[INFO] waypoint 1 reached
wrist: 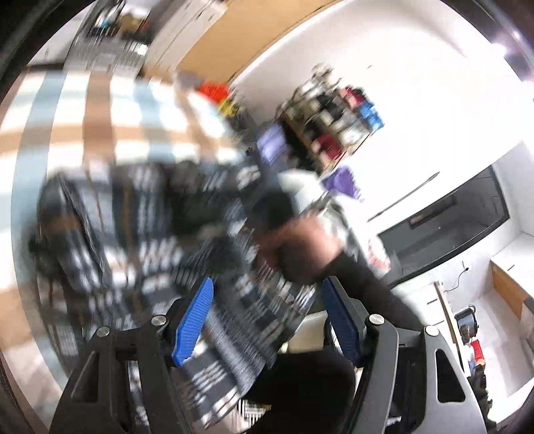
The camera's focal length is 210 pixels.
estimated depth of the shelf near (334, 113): 127cm
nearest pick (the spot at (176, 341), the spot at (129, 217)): the spot at (176, 341)
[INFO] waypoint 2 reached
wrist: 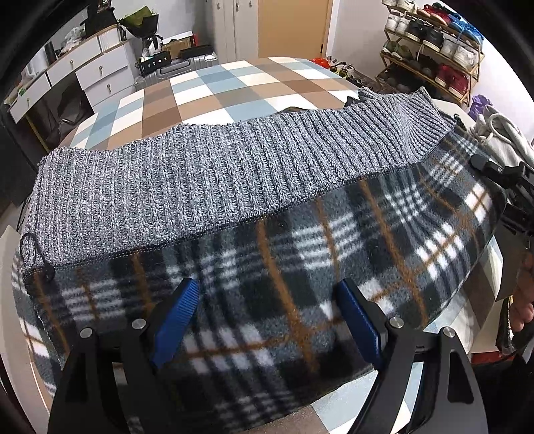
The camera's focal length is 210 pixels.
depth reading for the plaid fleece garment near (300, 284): 10cm
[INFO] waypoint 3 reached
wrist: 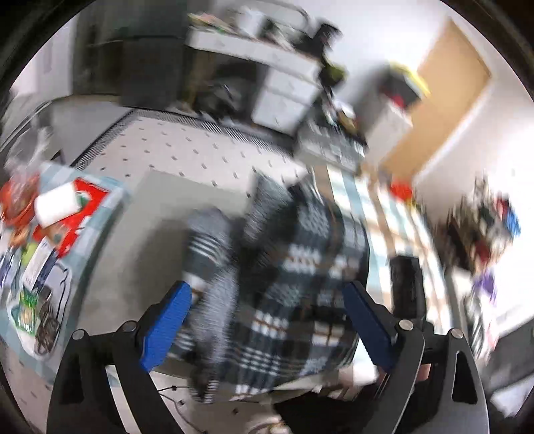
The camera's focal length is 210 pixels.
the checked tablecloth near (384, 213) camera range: 66cm
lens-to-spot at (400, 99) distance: 118cm
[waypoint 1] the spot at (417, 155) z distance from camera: 120cm
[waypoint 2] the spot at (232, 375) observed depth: 9cm
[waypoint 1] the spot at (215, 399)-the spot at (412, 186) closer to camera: the spot at (215, 399)
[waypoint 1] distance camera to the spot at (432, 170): 115cm
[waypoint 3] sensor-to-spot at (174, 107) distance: 134cm
